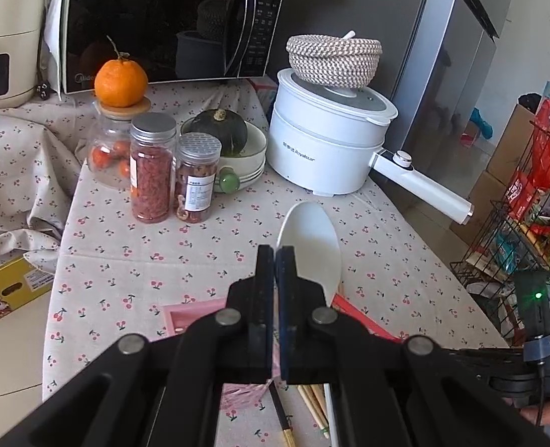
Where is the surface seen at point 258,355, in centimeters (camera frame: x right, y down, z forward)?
(-0.4, 3.5, 7.7)

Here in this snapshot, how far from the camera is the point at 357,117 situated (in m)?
0.449

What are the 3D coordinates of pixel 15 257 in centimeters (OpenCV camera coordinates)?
(-52.1, 9.4, 46.1)

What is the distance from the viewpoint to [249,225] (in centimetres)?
46.9

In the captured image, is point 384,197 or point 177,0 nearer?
point 177,0

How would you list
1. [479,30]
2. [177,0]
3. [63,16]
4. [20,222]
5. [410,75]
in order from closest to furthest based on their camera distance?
[63,16]
[177,0]
[20,222]
[410,75]
[479,30]

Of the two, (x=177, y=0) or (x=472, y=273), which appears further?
(x=472, y=273)

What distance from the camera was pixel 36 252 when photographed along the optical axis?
0.487 metres

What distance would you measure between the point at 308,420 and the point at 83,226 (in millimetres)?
367

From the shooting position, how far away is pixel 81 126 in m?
0.477

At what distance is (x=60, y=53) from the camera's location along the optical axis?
35.7 cm

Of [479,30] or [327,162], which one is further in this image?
[479,30]

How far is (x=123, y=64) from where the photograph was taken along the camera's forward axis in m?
0.356

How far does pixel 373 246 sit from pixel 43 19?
29.13 inches

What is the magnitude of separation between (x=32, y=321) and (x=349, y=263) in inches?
26.34

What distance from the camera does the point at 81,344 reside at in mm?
261

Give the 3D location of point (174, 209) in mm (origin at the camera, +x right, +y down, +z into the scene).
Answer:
(-151, -19, 448)

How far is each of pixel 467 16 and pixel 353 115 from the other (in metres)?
0.495

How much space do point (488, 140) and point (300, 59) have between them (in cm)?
246.7

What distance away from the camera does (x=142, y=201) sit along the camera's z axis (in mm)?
389

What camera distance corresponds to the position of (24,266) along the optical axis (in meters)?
0.483

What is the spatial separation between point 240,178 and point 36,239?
43.1 cm

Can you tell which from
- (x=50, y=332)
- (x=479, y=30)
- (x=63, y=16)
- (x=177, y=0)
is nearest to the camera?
(x=50, y=332)
